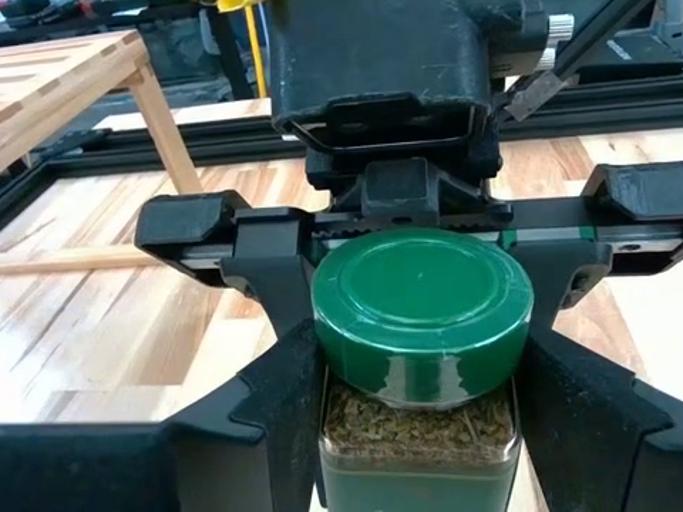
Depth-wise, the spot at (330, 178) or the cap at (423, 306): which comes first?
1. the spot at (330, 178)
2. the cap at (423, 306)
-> 2
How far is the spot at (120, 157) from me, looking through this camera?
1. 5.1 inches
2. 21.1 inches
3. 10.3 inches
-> 2
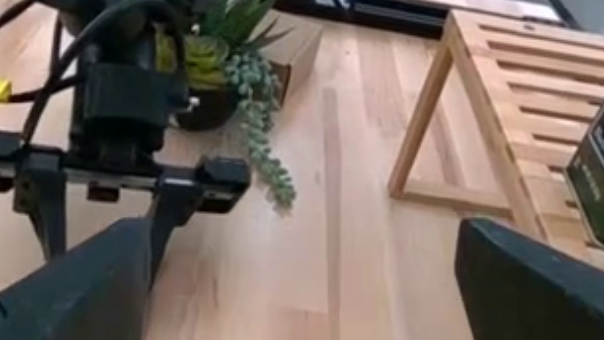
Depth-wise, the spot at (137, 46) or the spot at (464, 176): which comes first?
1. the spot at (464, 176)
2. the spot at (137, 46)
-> 2
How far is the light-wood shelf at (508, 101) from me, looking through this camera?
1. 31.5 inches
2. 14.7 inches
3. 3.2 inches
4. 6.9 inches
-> 2
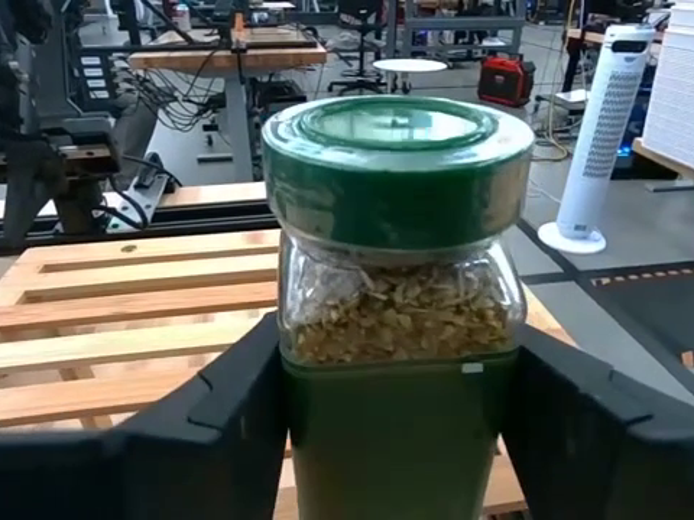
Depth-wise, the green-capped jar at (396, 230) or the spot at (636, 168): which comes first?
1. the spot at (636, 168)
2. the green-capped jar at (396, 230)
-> 2
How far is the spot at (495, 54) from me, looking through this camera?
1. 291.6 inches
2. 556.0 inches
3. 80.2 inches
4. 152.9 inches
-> 4
